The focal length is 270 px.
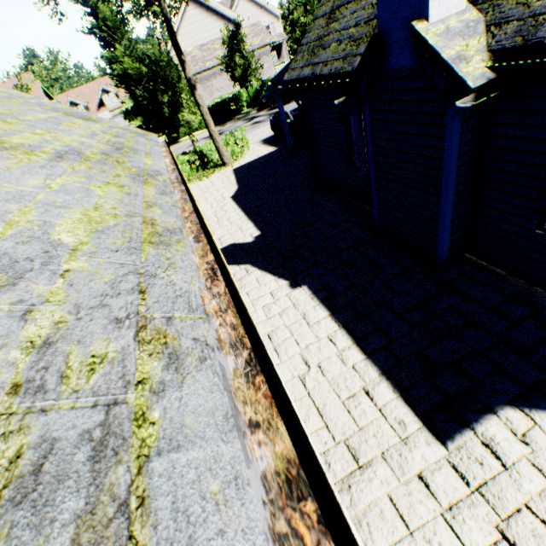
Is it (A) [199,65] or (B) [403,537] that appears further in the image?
(A) [199,65]

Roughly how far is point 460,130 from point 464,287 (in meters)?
2.68

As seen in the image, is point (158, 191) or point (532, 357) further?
point (532, 357)

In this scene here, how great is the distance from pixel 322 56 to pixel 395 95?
11.9 ft

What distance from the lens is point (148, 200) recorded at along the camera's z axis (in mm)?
2580

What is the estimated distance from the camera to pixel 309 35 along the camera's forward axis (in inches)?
317

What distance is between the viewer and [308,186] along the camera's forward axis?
415 inches

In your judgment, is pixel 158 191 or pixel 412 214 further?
pixel 412 214

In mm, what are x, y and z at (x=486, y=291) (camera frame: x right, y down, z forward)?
(3786, 325, 4836)

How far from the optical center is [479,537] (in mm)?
2789

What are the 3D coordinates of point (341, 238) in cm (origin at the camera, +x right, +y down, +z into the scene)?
(185, -93, 735)

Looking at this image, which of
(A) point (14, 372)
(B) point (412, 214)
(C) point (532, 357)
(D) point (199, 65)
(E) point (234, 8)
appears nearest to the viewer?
(A) point (14, 372)

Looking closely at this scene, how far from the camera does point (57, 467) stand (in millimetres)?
640

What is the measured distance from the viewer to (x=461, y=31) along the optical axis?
356cm

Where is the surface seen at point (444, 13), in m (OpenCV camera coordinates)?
(2.27, -3.43, 3.61)

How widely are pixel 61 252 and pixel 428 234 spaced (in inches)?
231

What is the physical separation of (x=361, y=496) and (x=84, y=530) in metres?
3.79

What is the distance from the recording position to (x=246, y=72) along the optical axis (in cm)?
2695

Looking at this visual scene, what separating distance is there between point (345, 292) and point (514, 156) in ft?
11.3

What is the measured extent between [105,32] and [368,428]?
36.4 meters

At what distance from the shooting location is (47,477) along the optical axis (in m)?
0.62

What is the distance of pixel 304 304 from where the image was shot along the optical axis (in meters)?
5.96

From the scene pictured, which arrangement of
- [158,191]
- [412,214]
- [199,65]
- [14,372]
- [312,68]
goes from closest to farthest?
1. [14,372]
2. [158,191]
3. [412,214]
4. [312,68]
5. [199,65]
